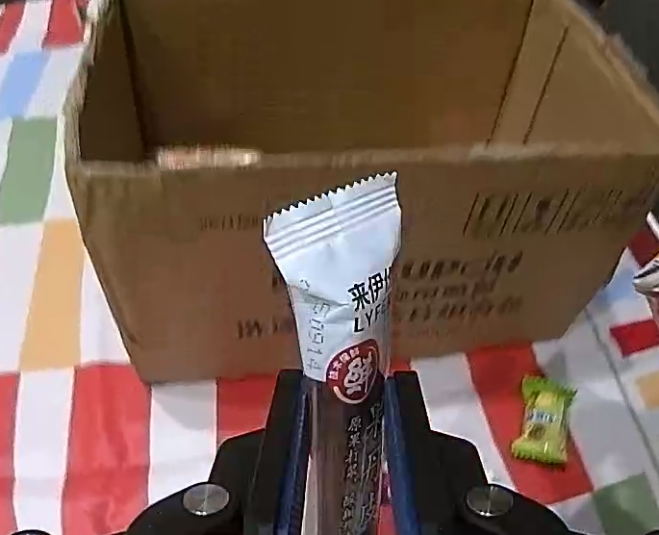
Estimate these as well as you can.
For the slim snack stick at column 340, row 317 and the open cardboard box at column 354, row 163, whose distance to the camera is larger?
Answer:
The open cardboard box
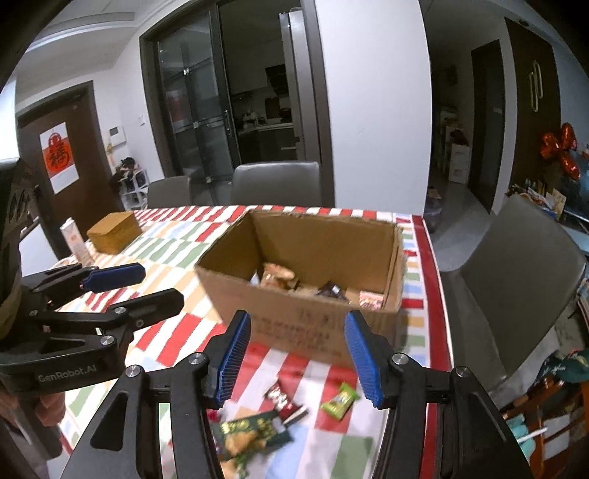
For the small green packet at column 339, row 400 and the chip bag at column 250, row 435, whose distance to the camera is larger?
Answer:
The small green packet
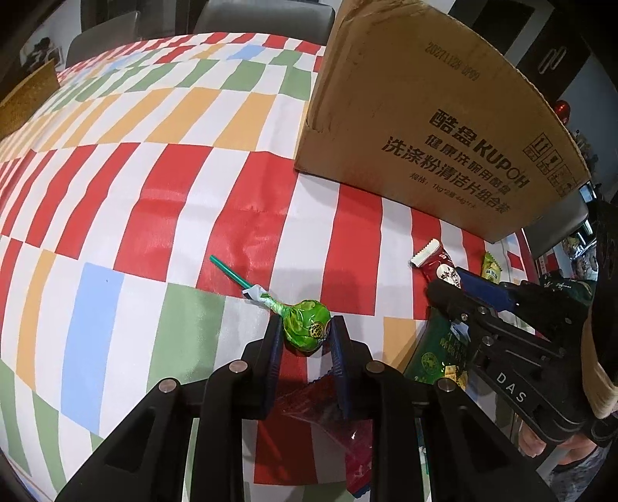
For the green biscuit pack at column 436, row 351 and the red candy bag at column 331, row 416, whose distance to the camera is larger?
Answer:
The green biscuit pack
